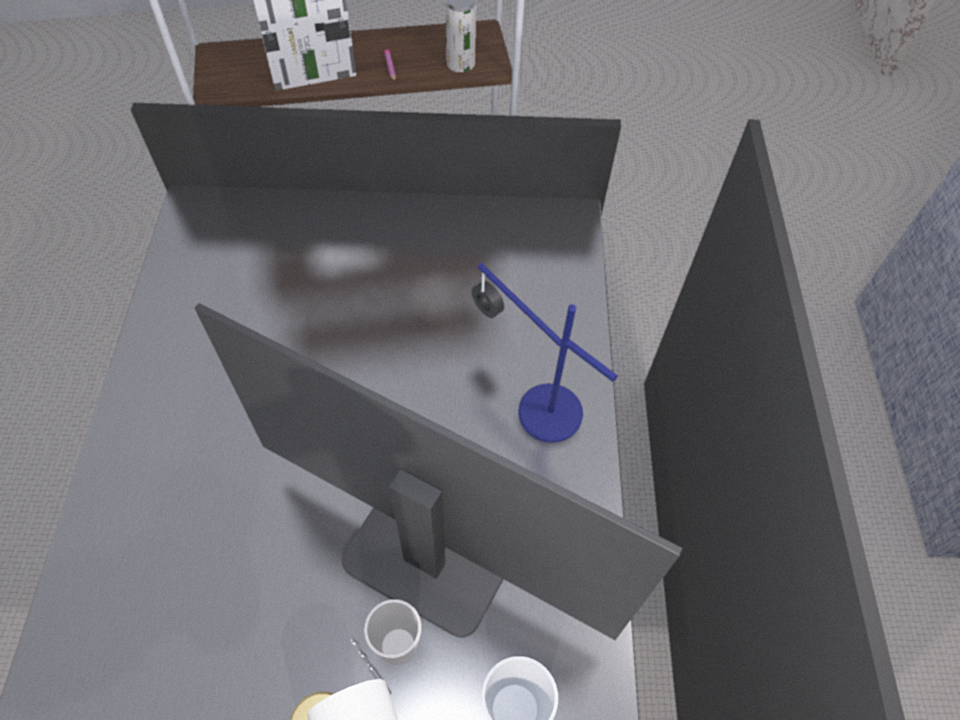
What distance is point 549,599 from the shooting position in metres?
1.000

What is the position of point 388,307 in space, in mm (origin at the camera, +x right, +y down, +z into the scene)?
(-161, -92, 1363)

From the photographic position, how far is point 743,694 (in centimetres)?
129.2

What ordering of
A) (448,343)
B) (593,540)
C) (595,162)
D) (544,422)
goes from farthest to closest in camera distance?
(595,162) > (448,343) > (544,422) > (593,540)

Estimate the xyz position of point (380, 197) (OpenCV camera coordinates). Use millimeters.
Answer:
(-193, -314, 1502)

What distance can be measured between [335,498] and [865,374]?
5.405 feet

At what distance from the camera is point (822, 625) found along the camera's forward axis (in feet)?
3.321

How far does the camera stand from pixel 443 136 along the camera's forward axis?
1.387m

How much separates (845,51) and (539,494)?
2865 millimetres

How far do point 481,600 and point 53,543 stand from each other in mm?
627

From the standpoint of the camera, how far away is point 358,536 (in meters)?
1.132

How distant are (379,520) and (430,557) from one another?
145 millimetres

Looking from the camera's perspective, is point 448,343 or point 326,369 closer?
point 326,369

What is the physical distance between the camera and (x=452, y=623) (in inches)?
42.10

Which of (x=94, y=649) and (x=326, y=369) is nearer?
(x=326, y=369)

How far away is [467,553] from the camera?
3.364 ft

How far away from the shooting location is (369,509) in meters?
1.165
